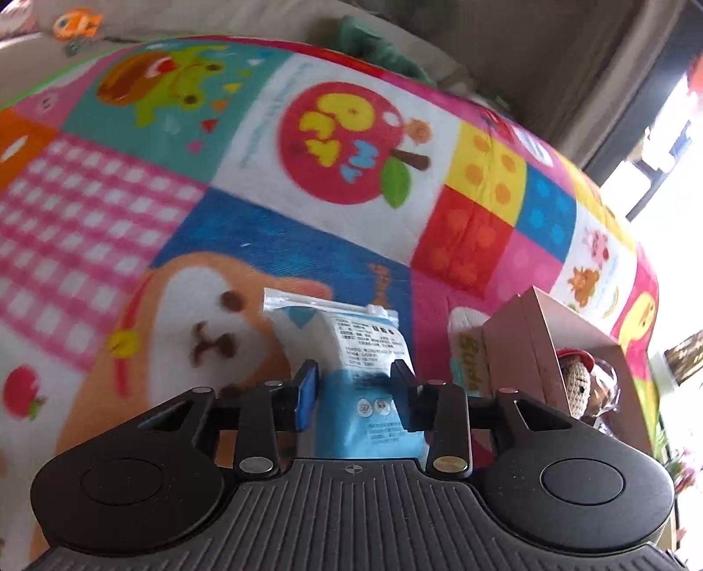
1. Depth of the colourful play mat located at (219, 197) from the viewer? Not visible? Then just say 'NOT_FOUND'.
It's about 10.0in away.
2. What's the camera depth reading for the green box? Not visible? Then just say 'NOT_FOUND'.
NOT_FOUND
3. Find the distance between the point at (527, 296) and the camera.
Roughly 10.0in.
4. Check whether the distance from the camera to the point at (298, 189) is below 20in. True or false?
True
